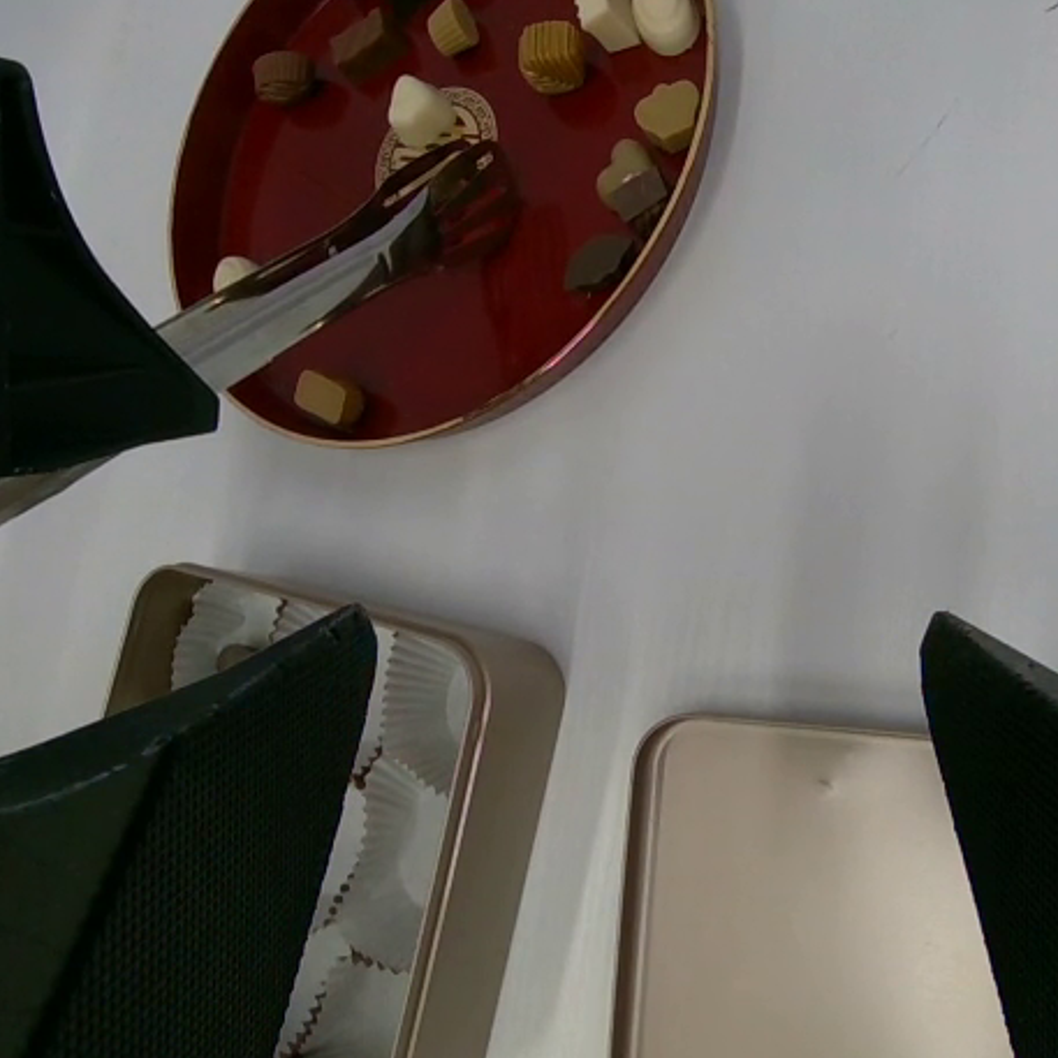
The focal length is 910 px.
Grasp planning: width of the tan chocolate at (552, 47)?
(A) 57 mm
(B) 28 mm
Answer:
(B) 28 mm
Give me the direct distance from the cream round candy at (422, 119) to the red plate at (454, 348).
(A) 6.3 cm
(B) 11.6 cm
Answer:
(B) 11.6 cm
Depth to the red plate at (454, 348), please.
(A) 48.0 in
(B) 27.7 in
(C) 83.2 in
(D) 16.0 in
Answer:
(D) 16.0 in
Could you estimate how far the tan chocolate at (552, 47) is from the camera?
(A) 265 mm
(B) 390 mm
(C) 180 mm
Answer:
(B) 390 mm
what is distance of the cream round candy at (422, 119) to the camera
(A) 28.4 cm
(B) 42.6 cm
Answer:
(B) 42.6 cm
